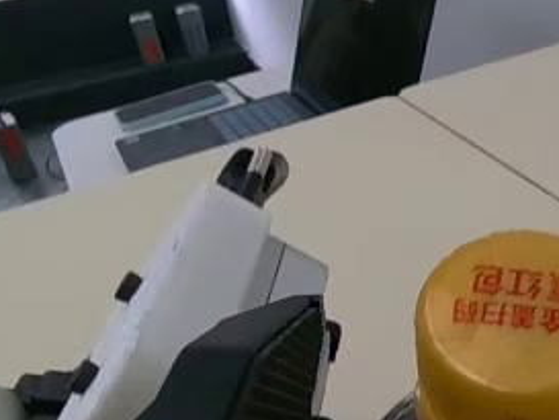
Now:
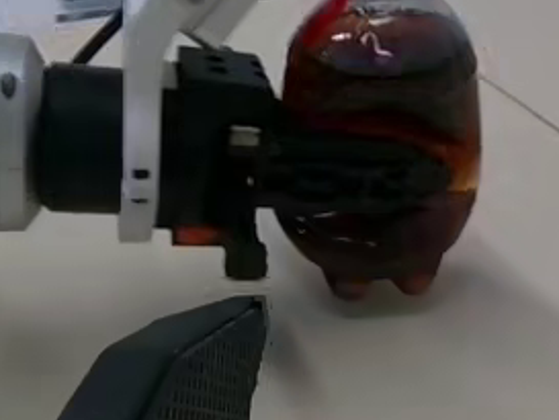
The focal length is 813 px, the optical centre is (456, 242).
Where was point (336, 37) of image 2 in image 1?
moved
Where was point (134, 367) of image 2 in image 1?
on the gripper
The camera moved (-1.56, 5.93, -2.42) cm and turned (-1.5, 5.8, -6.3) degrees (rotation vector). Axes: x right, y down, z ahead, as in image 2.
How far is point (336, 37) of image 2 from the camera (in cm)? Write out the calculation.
Same point in image 1: it moved, so can't triangulate
Depth by eye: about 26.6 cm
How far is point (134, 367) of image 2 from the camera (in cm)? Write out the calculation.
Same point in image 1: it moves with the camera, so can't triangulate
Depth by eye: about 7.4 cm
